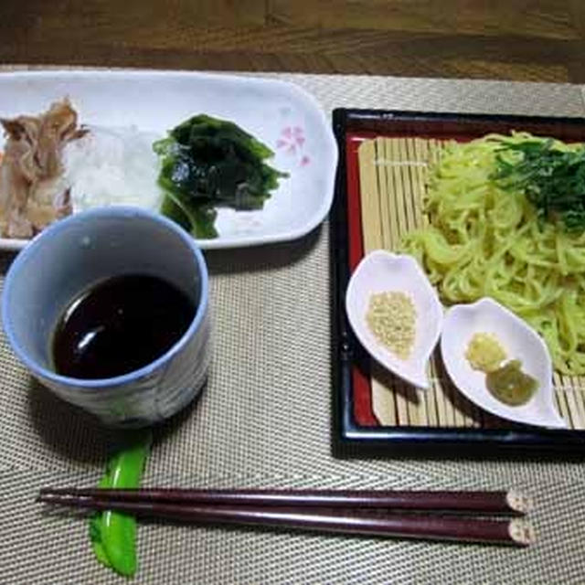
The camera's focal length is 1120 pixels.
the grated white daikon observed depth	59.6 cm.
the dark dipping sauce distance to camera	49.9 cm.
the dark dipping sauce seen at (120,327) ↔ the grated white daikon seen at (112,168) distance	12.8 cm.
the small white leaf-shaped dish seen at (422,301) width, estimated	4.4 cm.
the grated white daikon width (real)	5.0 cm.
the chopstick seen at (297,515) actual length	21.8 cm.
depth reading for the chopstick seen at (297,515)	49.9 cm.
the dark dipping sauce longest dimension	6.5 cm.
